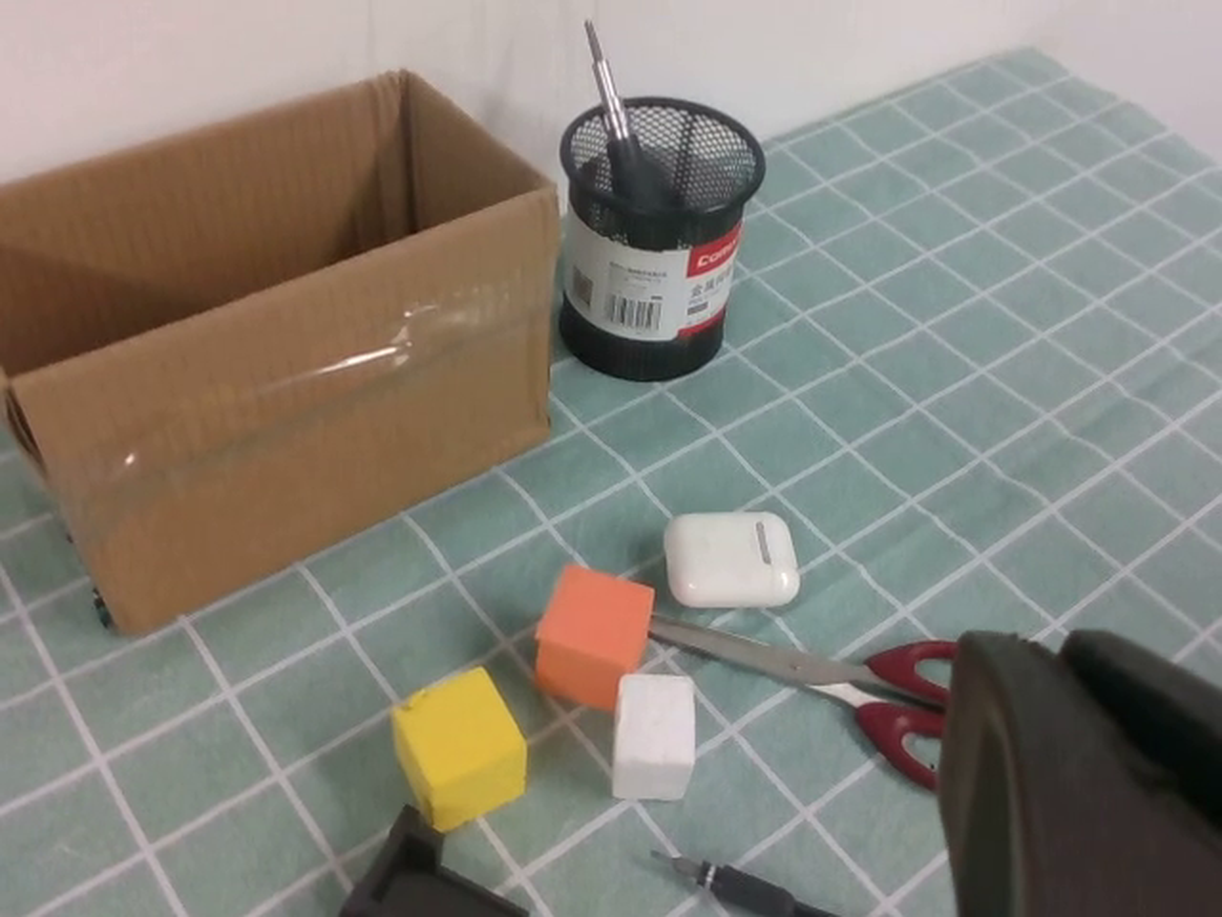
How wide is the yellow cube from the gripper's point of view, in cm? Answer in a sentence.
Edge to edge, the yellow cube spans 4.2cm.
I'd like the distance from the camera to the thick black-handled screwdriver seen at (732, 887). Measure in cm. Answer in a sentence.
The range from the camera to the thick black-handled screwdriver seen at (732, 887) is 39.3cm.
